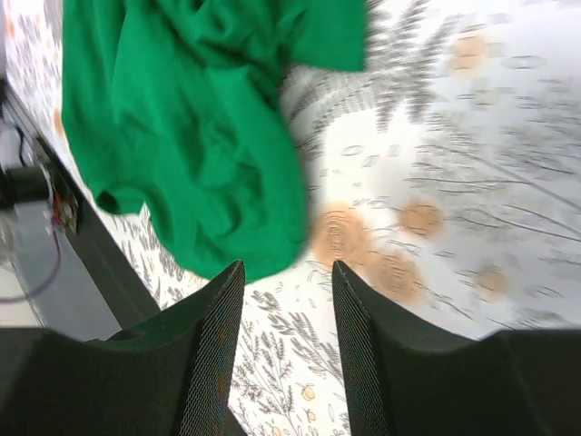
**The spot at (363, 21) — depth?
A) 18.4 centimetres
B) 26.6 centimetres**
A

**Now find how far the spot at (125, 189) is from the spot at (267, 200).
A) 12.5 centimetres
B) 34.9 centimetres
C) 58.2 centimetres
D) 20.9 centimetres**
D

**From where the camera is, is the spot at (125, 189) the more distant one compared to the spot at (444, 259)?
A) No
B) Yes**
B

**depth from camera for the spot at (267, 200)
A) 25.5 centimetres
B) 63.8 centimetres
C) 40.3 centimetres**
A

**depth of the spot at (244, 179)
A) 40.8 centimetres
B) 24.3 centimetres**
B

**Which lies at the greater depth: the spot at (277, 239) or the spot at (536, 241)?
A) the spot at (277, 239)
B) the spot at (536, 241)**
A

